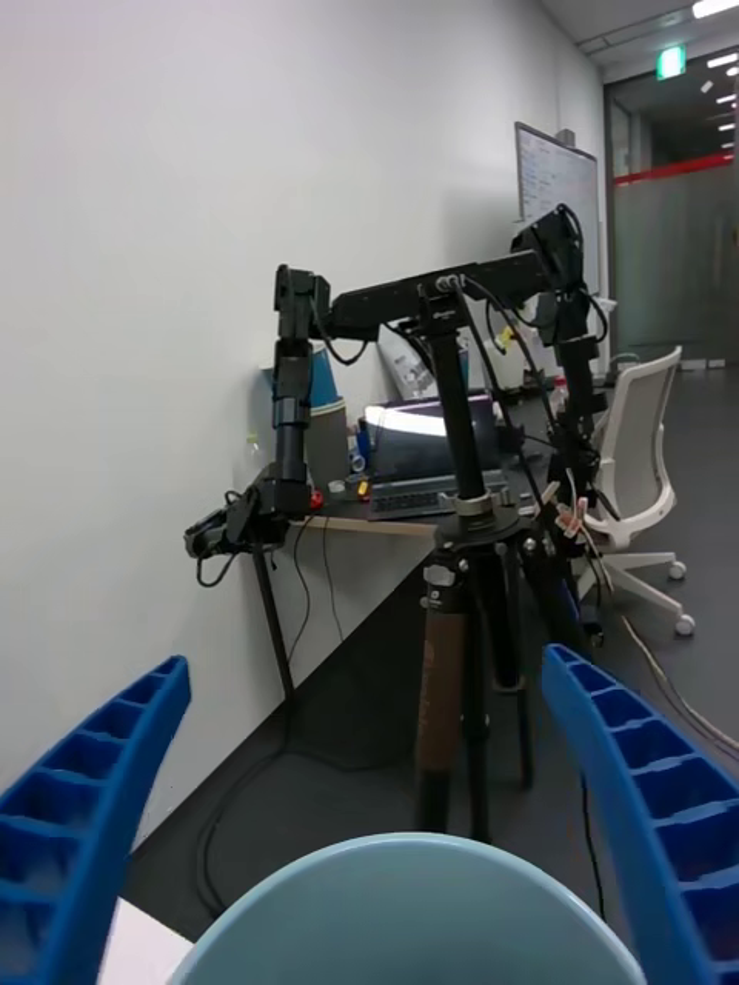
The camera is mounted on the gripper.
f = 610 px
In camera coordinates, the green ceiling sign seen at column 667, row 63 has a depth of 5089 millimetres.
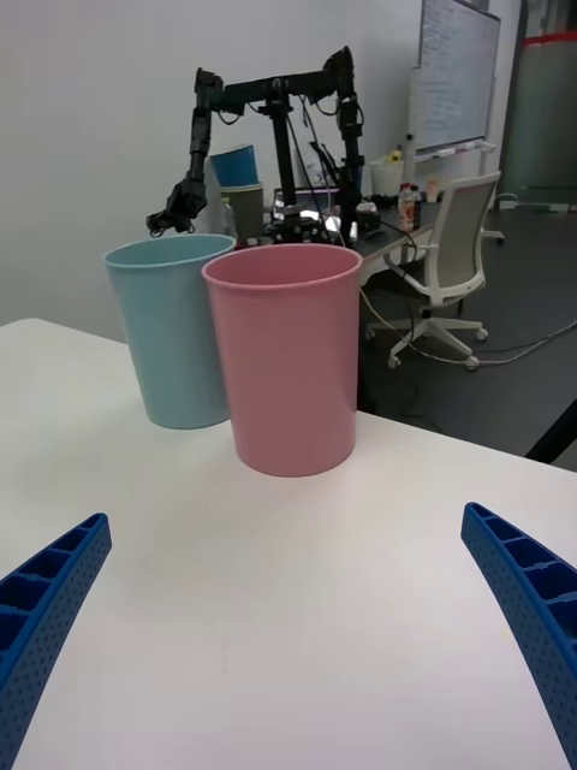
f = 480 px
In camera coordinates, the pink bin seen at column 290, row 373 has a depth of 463 millimetres.
